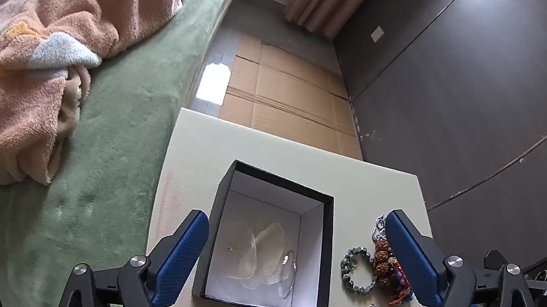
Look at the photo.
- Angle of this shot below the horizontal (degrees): 50°
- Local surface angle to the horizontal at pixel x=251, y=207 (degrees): 3°
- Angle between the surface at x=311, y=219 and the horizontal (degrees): 90°
